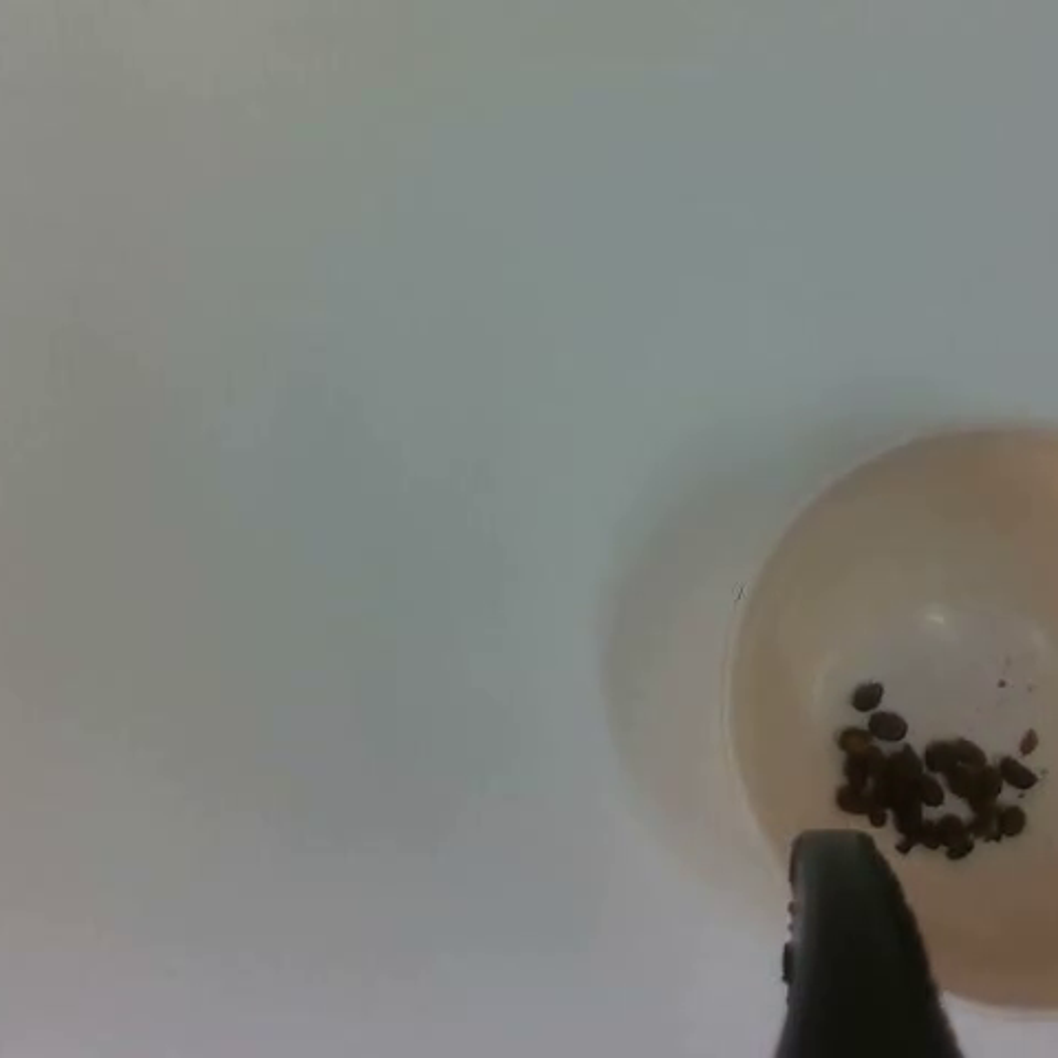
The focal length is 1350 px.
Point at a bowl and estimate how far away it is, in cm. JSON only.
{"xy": [1026, 583], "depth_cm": 40.3}
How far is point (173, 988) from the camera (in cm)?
37.3
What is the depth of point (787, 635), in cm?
40.5
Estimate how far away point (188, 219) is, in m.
0.426
